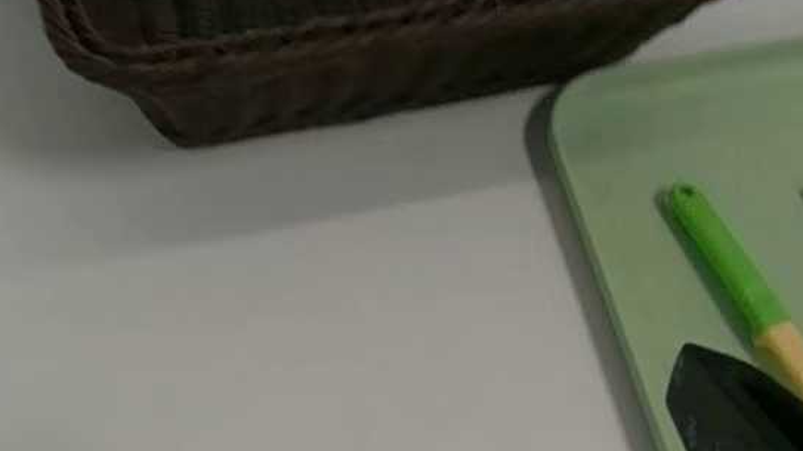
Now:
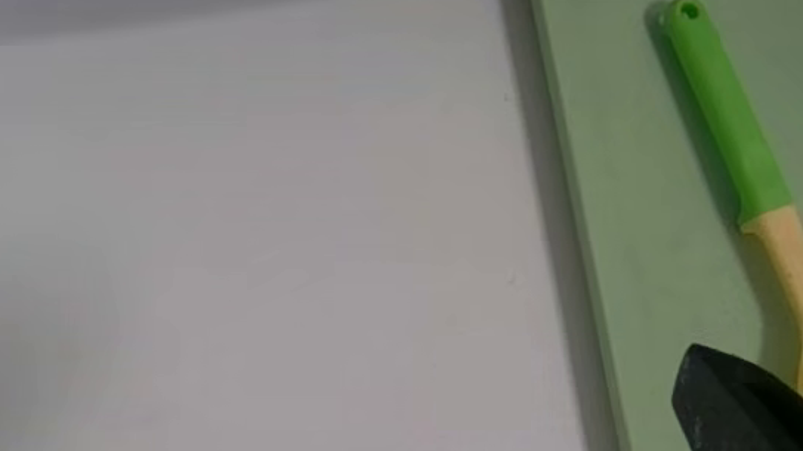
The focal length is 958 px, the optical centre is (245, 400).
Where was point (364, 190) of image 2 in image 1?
[452, 334]
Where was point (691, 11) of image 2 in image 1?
[687, 191]
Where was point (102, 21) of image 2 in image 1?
[249, 229]
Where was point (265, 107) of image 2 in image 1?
[372, 280]
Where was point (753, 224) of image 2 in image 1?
[762, 338]
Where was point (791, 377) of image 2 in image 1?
out of view
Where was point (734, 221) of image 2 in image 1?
[747, 338]
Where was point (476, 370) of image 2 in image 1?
out of view
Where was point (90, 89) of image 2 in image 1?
[242, 275]
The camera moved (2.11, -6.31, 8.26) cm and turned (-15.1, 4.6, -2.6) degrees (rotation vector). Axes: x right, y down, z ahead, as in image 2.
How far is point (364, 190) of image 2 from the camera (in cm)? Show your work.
Match in image 1: (452, 334)
Lens distortion: small
Corrected for the turn = (452, 334) rotated by (15.1, -4.6, 2.6) degrees = (390, 81)
Shift in y = 81 - 190 = -109 px
Pixels from centre = 81 - 400 = -319 px
Depth = (focal length * move down - pixels from centre * move ahead) / shift = (958 * (-6.31) - (-319) * 8.26) / (-109) = (-6044.98 - (-2634.94)) / (-109) = -3410.04 / (-109) = 31.3 cm
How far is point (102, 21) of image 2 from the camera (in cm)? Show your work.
Match in image 1: (249, 229)
Lens distortion: small
Corrected for the turn = (249, 229) rotated by (15.1, -4.6, 2.6) degrees = (183, -54)
Shift in x = 183 - 102 = 81 px
Pixels from centre = 183 - 245 = -62 px
Depth = (focal length * move right - pixels from centre * move ahead) / shift = (958 * 2.11 - (-62) * 8.26) / 81 = (2021.38 - (-512.12)) / 81 = 2533.5 / 81 = 31.3 cm
